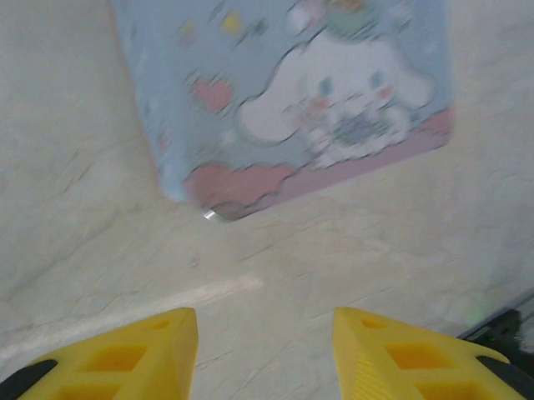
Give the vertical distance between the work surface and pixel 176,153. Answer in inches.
Roughly 2.8 inches
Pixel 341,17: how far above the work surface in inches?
Roughly 2.9 inches
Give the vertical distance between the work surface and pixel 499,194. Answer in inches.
Roughly 0.0 inches
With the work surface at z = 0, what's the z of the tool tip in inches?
Roughly 4.6 inches
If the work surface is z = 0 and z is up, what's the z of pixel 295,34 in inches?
Roughly 2.9 inches
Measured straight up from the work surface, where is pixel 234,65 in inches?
Roughly 3.0 inches
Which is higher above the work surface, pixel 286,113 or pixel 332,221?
Pixel 286,113
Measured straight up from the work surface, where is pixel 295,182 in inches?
Roughly 2.9 inches
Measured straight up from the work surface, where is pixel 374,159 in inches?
Roughly 2.9 inches
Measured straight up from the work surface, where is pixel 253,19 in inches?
Roughly 3.0 inches
